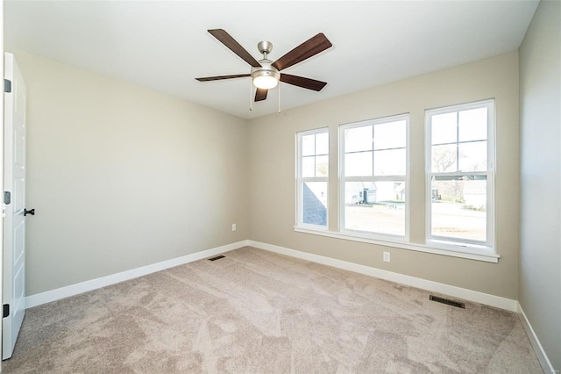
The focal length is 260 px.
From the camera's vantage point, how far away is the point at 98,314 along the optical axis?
2.46m

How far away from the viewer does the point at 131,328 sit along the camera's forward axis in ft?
7.38

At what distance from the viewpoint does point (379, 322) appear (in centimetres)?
235

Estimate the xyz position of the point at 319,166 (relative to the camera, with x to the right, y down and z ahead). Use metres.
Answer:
(0.62, -0.33, 4.11)

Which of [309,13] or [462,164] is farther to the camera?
[462,164]

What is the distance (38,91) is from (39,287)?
202cm

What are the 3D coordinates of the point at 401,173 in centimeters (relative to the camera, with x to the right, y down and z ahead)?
(154, -17, 329)

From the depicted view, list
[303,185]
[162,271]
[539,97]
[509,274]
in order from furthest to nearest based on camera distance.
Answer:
[303,185] → [162,271] → [509,274] → [539,97]

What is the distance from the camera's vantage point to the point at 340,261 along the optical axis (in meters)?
3.72

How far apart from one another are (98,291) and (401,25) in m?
4.11

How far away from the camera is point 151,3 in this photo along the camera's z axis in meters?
1.99

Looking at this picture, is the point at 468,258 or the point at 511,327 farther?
the point at 468,258

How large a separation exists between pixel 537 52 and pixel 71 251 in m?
4.78

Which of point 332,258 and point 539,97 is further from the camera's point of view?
point 332,258

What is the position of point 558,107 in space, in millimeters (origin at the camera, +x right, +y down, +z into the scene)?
(1825, -520, 1686)

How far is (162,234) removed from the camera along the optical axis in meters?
3.67

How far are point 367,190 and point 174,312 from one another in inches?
109

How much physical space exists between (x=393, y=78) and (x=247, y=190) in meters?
3.09

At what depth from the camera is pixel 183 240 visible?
392cm

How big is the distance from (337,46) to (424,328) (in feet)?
8.90

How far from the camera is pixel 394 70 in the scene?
295cm

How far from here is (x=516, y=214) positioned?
2.54m

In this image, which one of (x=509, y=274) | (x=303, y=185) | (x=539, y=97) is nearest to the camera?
(x=539, y=97)
